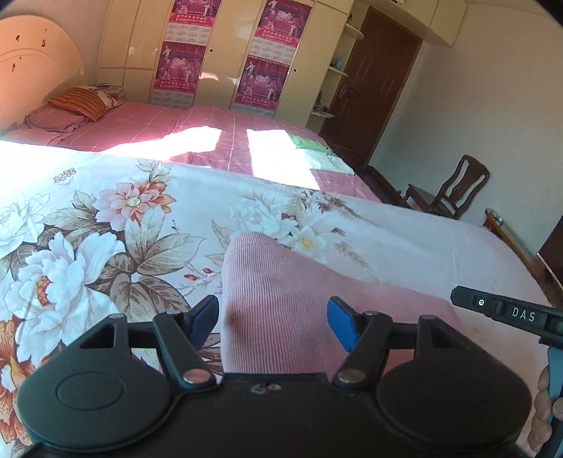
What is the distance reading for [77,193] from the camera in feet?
0.809

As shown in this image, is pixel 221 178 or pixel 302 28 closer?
pixel 221 178

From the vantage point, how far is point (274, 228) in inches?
12.15

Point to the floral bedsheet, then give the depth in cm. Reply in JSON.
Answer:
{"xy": [106, 211], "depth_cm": 24.1}

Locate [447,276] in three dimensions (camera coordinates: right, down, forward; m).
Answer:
(0.269, 0.057, 0.344)

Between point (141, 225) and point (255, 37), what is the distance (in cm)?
225.5

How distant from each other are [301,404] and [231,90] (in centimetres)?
242.0

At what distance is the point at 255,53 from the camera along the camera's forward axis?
182.9cm

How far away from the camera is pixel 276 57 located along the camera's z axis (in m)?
1.885

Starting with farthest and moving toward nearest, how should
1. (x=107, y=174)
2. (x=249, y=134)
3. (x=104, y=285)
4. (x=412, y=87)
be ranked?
(x=412, y=87), (x=249, y=134), (x=107, y=174), (x=104, y=285)

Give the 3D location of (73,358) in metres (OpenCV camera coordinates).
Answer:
(-0.059, 0.035, 0.054)

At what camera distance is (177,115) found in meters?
1.442

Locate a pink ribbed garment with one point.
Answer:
[282, 282]

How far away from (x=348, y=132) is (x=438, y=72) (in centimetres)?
143.1

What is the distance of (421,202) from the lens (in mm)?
2001

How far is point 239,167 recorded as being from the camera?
0.971 m

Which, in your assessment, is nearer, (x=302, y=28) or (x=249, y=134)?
(x=249, y=134)

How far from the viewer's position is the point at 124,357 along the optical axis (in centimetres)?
6.1

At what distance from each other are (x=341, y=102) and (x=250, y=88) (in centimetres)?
118.8
